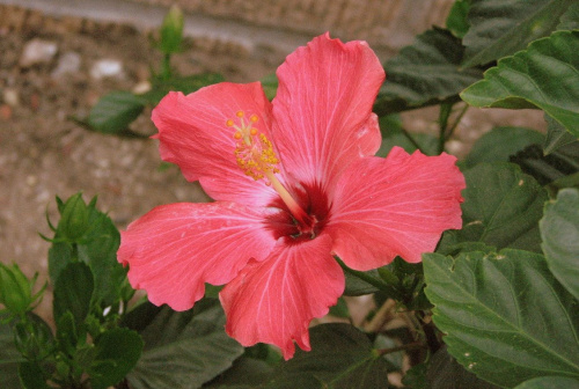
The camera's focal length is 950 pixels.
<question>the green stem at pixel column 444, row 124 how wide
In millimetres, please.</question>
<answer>4 millimetres</answer>
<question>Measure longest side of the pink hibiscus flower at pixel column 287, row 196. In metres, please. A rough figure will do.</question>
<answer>0.11 metres.</answer>
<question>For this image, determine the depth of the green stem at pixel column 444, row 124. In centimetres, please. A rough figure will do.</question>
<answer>Somewhere near 39 centimetres.</answer>
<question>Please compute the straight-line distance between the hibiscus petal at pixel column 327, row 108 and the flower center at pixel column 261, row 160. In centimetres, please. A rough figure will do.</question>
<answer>Close to 3 centimetres.</answer>
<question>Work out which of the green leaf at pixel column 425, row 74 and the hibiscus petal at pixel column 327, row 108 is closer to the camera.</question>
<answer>The hibiscus petal is closest.</answer>
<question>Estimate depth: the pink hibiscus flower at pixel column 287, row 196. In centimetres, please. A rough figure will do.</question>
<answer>Estimated at 32 centimetres.</answer>
